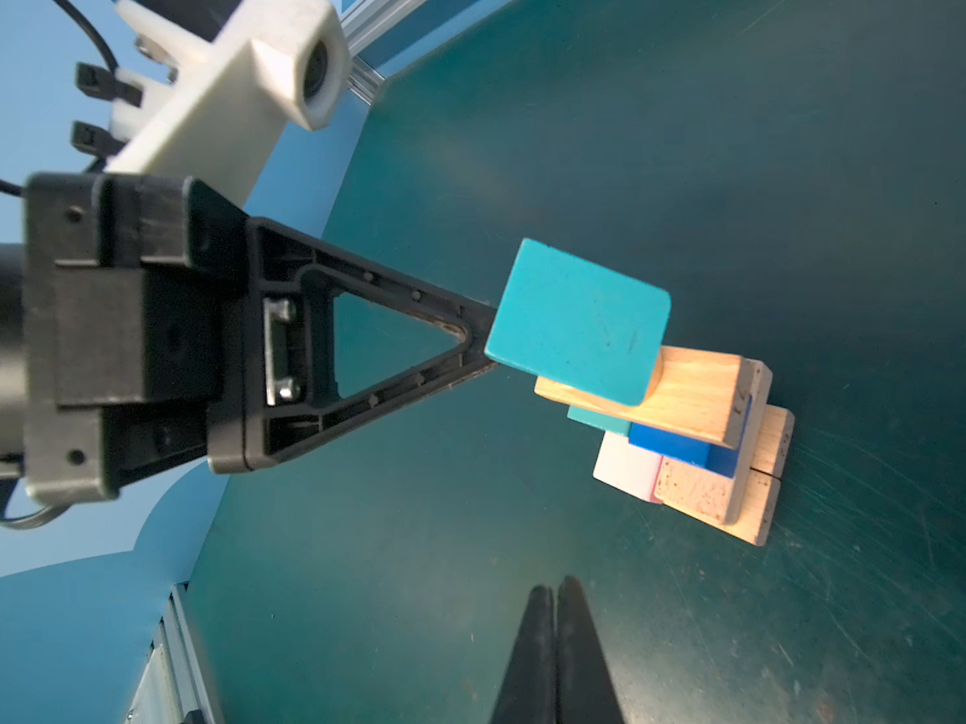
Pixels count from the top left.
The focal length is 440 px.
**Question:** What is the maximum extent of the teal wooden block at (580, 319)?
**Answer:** 0.042m

